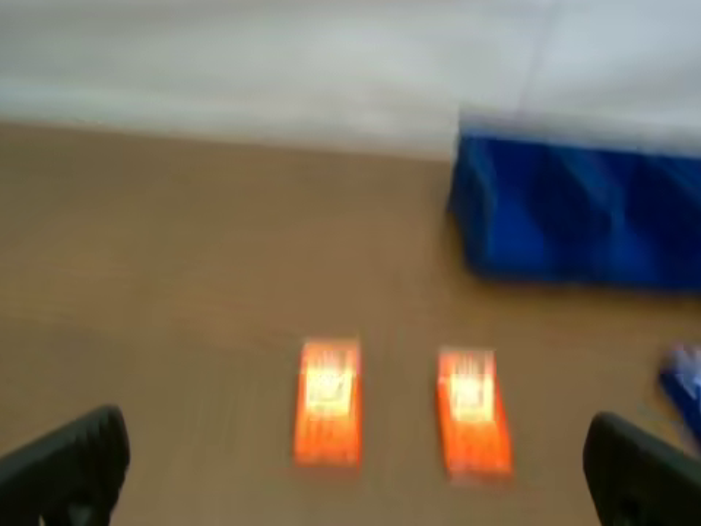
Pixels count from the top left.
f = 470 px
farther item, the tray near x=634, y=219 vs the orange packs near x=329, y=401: the tray
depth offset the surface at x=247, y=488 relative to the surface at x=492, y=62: -29.4 centimetres
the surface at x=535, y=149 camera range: 46.9 centimetres
